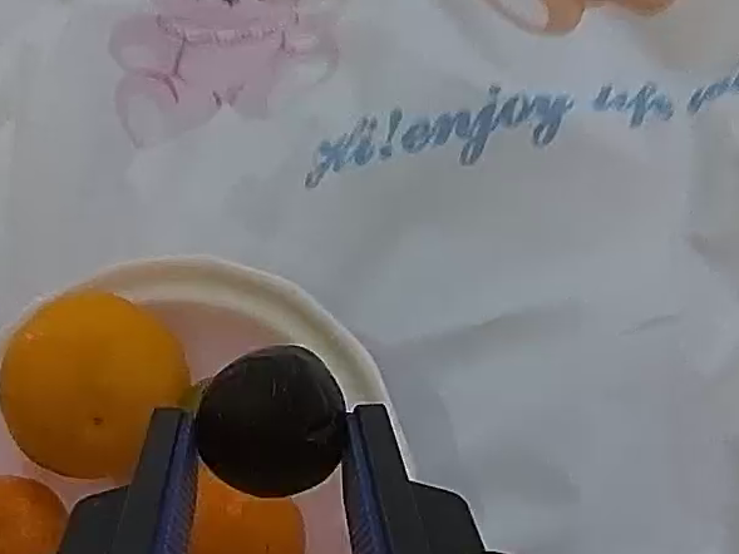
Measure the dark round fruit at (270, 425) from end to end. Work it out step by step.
Actual span ~ 2.4 cm
Edge pixels: (270, 347), (270, 498)
Span in the image = 498 - 347 = 151 px
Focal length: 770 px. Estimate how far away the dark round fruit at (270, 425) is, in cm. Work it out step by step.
Distance = focal length * actual span / span in the image = 770 * 2.4 / 151 = 12.2 cm
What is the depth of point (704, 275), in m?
0.201
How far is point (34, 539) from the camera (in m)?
0.241
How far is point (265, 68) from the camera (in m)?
0.321
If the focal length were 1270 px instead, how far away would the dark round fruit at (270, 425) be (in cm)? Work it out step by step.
Distance = focal length * actual span / span in the image = 1270 * 2.4 / 151 = 20.2 cm
